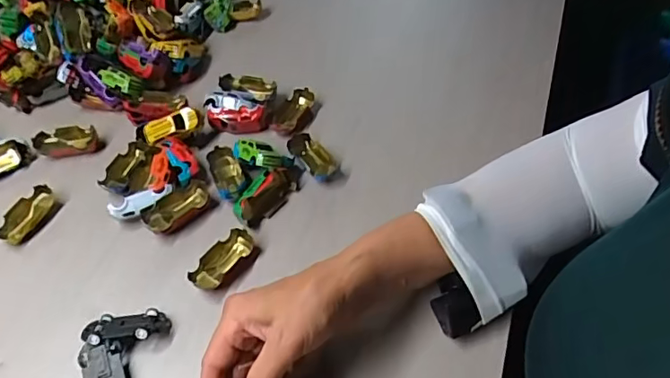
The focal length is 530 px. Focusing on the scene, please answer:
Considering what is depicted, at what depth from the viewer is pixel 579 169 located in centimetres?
40.6

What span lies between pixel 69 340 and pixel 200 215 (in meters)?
0.154

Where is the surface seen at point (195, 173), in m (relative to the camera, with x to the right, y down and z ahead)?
(-0.138, -0.015, 0.524)

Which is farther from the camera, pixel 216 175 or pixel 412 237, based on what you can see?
pixel 216 175

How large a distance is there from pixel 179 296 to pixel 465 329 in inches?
9.55

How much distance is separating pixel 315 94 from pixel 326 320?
30.1 centimetres

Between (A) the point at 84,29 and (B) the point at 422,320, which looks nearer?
(B) the point at 422,320

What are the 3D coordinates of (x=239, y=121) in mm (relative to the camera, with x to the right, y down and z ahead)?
(-101, -72, 564)

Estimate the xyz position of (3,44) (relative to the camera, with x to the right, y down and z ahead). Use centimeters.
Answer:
(-41.7, -18.1, 66.5)

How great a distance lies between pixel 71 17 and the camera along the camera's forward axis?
631 millimetres

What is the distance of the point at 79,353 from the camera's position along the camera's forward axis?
0.427 m

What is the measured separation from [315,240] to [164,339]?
157mm

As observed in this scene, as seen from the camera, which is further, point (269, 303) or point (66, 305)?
point (66, 305)

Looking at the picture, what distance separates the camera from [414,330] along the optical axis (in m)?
0.420

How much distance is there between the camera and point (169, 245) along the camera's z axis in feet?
1.633

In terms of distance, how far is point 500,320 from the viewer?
1.329 feet

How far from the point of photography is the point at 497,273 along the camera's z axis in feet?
1.311

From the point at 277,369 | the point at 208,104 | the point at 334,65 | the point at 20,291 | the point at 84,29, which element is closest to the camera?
the point at 277,369

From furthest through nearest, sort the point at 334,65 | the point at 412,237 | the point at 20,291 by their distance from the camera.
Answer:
the point at 334,65
the point at 20,291
the point at 412,237

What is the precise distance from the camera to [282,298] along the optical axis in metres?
0.364

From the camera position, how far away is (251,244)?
49.3 cm

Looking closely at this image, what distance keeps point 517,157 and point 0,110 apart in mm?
605

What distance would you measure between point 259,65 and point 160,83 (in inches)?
5.95
